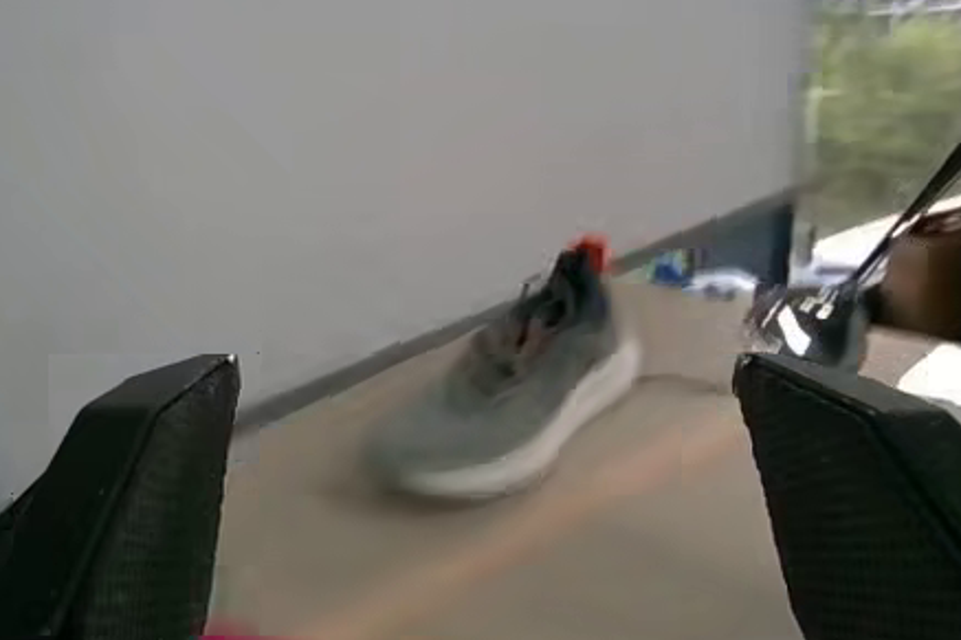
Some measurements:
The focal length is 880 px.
(1) Determine the physical width of the shoe.
Solution: The breadth of the shoe is about 9.9 centimetres.
